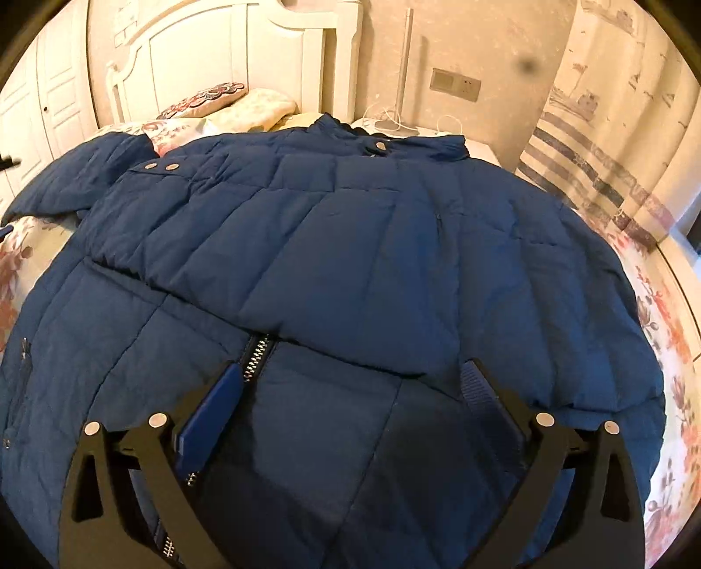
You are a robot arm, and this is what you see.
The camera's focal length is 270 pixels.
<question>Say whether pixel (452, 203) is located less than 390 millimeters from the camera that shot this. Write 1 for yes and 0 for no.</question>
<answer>1</answer>
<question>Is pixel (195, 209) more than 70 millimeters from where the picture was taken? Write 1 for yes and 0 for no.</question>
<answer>1</answer>
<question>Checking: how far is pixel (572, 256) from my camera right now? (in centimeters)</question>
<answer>15.7 centimeters</answer>
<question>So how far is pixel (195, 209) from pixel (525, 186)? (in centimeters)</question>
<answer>30.0 centimeters</answer>
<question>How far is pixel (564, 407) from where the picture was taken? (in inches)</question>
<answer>3.5 inches</answer>
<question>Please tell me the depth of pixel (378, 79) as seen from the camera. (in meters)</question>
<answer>0.745 meters</answer>
